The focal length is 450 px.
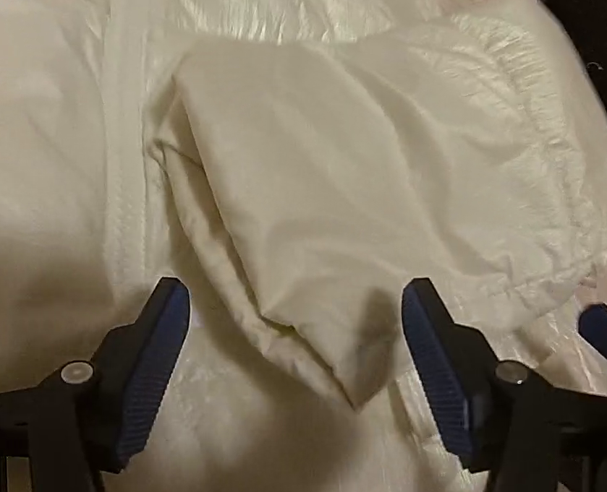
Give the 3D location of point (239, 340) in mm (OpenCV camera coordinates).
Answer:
(-25, 38, 173)

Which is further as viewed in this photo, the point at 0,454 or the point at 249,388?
the point at 249,388

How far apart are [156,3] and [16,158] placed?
10.0 centimetres

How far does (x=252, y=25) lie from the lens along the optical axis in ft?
0.686

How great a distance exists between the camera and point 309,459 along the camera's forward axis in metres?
0.181

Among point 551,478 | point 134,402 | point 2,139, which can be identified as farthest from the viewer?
point 2,139

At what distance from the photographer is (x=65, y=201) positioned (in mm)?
135

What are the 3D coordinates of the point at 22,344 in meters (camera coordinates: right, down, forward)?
(-0.092, 0.037, 0.124)

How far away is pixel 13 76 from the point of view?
0.129m

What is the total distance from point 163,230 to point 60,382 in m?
0.091

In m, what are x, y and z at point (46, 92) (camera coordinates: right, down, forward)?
(-0.095, -0.053, 0.136)

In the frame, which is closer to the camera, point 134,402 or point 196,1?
point 134,402

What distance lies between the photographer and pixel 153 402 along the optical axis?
0.302ft

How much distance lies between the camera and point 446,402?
8.9cm

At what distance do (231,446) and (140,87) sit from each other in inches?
5.78

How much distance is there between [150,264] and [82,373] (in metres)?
0.079

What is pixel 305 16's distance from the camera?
0.235 meters

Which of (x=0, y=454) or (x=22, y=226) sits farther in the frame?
(x=22, y=226)

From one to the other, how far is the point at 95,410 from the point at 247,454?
107 mm

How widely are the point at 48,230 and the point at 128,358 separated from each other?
0.070m

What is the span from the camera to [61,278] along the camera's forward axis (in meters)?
0.134

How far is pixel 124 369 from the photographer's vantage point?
84mm

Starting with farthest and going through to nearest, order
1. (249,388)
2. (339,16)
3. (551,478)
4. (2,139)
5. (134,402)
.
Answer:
(339,16)
(249,388)
(2,139)
(134,402)
(551,478)
